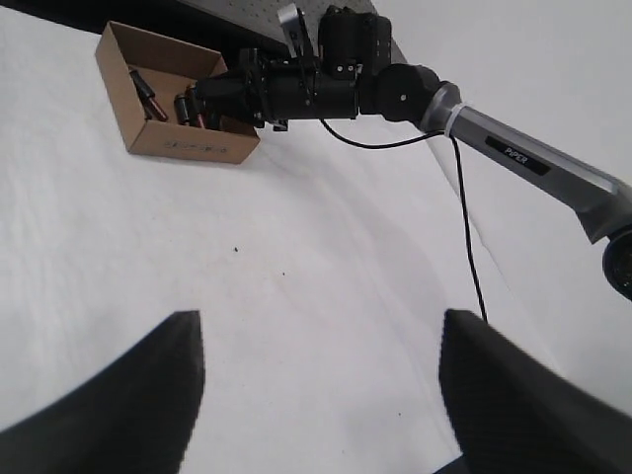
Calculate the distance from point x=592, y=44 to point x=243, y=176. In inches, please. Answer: 25.5in
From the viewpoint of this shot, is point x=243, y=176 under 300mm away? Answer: no
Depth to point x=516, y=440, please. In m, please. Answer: 0.080m
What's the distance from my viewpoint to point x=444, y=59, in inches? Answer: 41.8in
